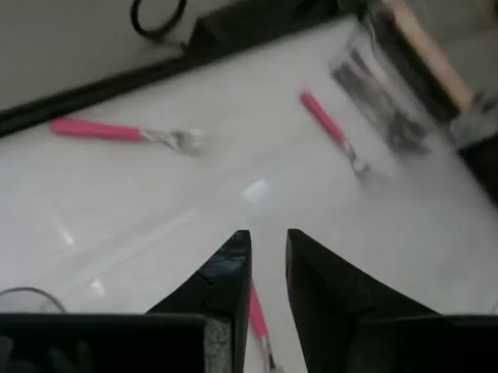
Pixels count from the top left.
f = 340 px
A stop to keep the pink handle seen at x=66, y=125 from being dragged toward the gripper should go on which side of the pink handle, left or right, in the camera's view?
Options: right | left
right

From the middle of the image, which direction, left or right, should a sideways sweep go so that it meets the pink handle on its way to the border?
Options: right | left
left

